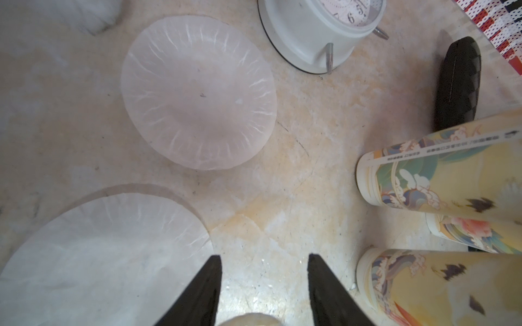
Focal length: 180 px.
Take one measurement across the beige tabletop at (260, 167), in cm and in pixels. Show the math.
Real span ≈ 24.9 cm
Edge pixels: (260, 25), (260, 311)
Span in pixels = 311 - 25 = 286 px
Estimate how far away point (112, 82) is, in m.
0.131
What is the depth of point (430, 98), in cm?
28.5
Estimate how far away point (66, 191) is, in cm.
11.8
